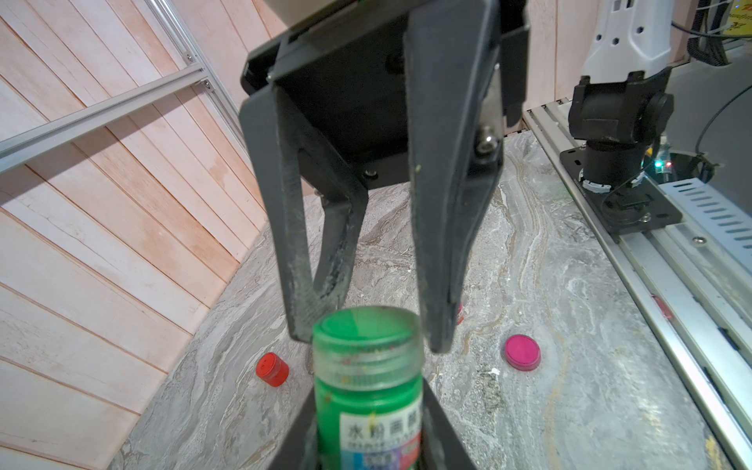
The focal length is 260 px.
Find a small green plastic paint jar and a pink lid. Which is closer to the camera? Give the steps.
Small green plastic paint jar: pixel (385, 439), depth ≈ 6.2 cm
Pink lid: pixel (521, 348), depth ≈ 27.7 cm
Compare the depths: 6.2 < 27.7
Closer to the camera: small green plastic paint jar
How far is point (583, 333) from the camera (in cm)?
27.2
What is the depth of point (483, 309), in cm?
33.2
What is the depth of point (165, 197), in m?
0.552
